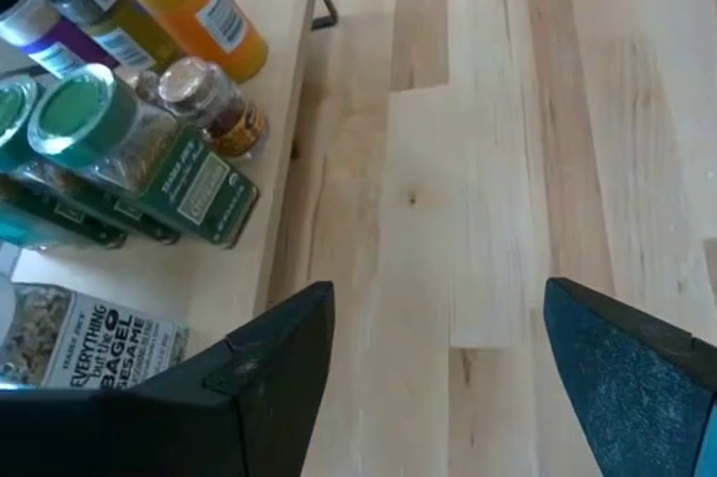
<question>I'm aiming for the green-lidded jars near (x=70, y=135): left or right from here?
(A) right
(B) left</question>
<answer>(B) left</answer>
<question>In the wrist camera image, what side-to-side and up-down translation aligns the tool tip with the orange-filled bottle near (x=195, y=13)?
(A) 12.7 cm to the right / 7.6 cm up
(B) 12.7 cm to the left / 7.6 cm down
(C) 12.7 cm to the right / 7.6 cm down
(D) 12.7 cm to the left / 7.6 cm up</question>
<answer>(D) 12.7 cm to the left / 7.6 cm up</answer>
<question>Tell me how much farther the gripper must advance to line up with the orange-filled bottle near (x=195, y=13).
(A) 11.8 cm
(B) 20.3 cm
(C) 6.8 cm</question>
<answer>(B) 20.3 cm</answer>
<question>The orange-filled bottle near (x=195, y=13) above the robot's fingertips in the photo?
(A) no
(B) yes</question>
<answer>(B) yes</answer>
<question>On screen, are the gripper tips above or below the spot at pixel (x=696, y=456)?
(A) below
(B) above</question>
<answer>(B) above</answer>
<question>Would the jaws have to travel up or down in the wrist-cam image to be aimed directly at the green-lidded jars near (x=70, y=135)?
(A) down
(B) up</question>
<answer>(B) up</answer>
